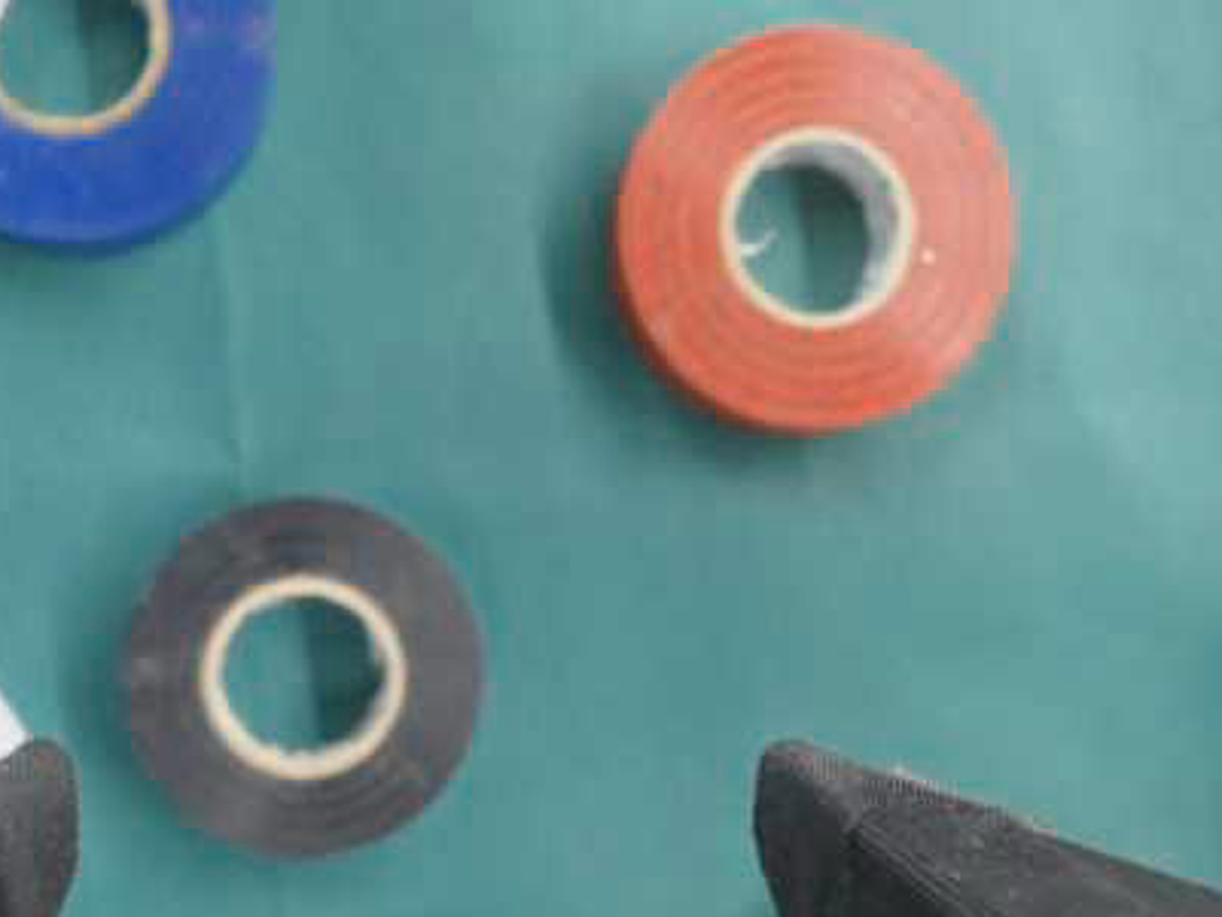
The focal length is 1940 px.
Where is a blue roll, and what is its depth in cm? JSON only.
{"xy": [102, 181], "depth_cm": 35.8}
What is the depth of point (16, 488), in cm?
37.6
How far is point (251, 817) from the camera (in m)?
0.364
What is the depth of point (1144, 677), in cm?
39.2
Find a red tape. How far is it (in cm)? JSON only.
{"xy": [854, 105], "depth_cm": 36.6}
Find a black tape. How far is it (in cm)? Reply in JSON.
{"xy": [297, 534], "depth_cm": 36.3}
